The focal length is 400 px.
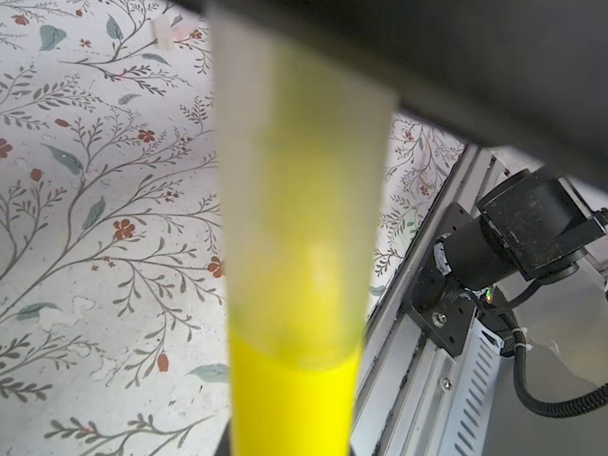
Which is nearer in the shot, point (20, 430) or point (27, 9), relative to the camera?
point (20, 430)

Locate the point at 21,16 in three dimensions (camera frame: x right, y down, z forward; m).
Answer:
(-0.238, -0.167, 0.320)

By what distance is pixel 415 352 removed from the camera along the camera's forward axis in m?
0.376

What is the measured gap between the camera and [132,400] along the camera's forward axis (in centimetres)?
23.6

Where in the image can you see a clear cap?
(299,176)

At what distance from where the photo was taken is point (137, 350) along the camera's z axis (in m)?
0.250

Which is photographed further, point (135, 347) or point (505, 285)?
point (505, 285)

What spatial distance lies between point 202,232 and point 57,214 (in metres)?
0.100

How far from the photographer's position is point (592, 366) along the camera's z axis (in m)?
0.515

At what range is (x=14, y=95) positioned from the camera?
284 millimetres

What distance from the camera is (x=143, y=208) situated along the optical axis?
0.297 m

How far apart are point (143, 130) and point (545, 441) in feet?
1.520

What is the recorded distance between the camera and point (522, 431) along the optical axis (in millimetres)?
396

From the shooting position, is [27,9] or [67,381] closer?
[67,381]

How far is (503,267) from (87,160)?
0.378 meters

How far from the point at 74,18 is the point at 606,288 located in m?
0.783

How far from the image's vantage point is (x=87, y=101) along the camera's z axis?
0.315 meters

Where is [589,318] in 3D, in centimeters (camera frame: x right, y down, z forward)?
(38.8, 11.4, 57.0)
